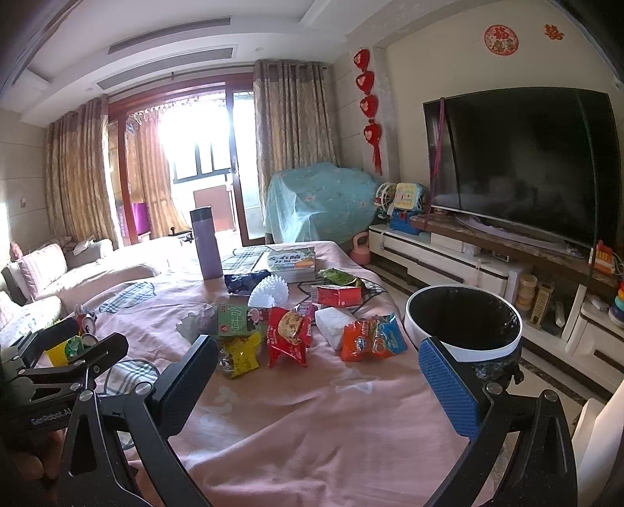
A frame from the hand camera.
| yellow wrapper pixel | [240, 357] |
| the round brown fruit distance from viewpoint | Not visible. |
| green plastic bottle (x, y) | No green plastic bottle visible. |
